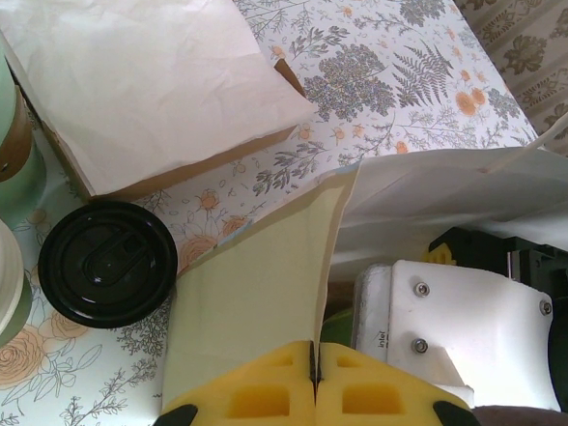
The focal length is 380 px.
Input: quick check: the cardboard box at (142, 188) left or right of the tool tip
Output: Left
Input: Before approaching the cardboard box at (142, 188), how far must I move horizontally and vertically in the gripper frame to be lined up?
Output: 13.3 centimetres left and 3.2 centimetres down
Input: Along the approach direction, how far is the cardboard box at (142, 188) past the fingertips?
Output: ~20.8 centimetres
